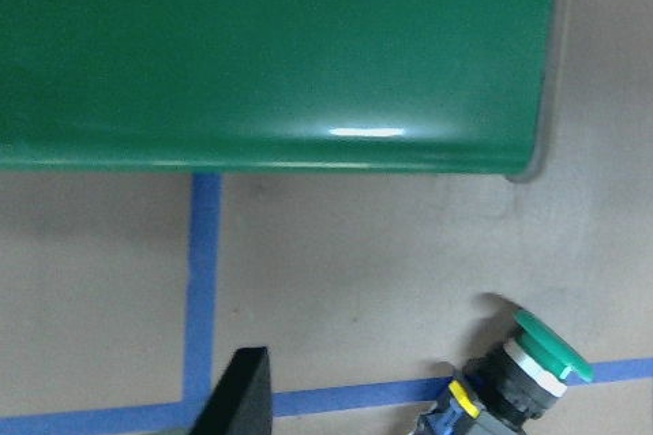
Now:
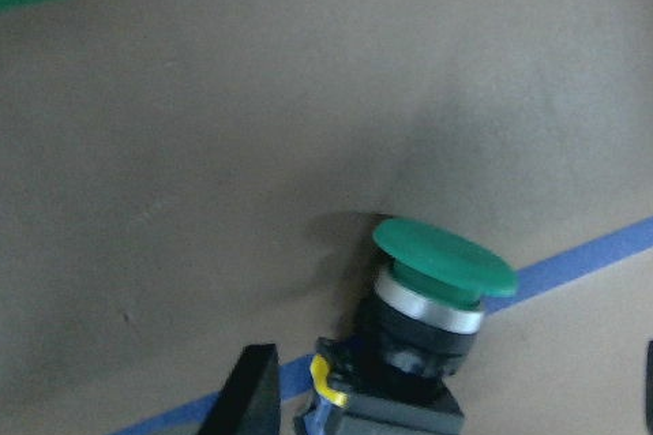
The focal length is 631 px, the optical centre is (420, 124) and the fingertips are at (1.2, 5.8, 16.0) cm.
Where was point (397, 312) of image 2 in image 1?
[517, 366]
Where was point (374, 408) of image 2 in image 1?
[488, 423]
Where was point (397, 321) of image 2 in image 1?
[516, 372]
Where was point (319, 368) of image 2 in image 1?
[459, 389]
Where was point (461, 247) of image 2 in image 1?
[559, 340]
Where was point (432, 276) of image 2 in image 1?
[549, 355]
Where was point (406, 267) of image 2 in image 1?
[533, 340]
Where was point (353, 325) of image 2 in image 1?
[480, 367]
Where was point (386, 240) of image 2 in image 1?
[522, 320]
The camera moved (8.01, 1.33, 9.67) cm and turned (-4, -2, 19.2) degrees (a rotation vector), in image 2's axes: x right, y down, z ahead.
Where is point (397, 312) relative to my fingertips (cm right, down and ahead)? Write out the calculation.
In image 1: (517, 366)
Lens distortion: small
Without the rotation = (517, 366) rotated by (4, 2, -19.2) degrees = (603, 271)
Disparity in x = 603 - 397 = 206 px
Pixels from centre = 603 - 420 = 183 px
Depth = (focal length * move right - pixels from centre * move ahead) / disparity = (631 * 8.01 - 183 * 9.67) / 206 = (5054.31 - 1769.61) / 206 = 3284.7 / 206 = 15.9 cm
Right of the camera = (x - centre x) * depth / focal length = (397 - 420) * 15.9 / 631 = -0.6 cm
Down from the camera = (y - centre y) * depth / focal length = (312 - 124) * 15.9 / 631 = 4.7 cm
Offset = (right, down, depth) - fingertips = (-0.6, 4.7, 15.9) - (1.2, 5.8, 16.0) = (-1.8, -1.1, -0.1) cm
Between the fingers? maybe
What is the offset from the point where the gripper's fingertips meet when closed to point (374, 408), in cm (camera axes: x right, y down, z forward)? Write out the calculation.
In image 1: (488, 423)
Lens distortion: small
Without the rotation = (488, 423) rotated by (4, 2, -19.2) degrees = (593, 332)
Disparity in x = 593 - 374 = 219 px
Pixels from centre = 593 - 420 = 173 px
Depth = (focal length * move right - pixels from centre * move ahead) / disparity = (631 * 8.01 - 173 * 9.67) / 219 = (5054.31 - 1672.91) / 219 = 3381.4 / 219 = 15.4 cm
Right of the camera = (x - centre x) * depth / focal length = (374 - 420) * 15.4 / 631 = -1.1 cm
Down from the camera = (y - centre y) * depth / focal length = (408 - 124) * 15.4 / 631 = 6.9 cm
Offset = (right, down, depth) - fingertips = (-1.1, 6.9, 15.4) - (1.2, 5.8, 16.0) = (-2.3, 1.1, -0.6) cm
Between the fingers? maybe
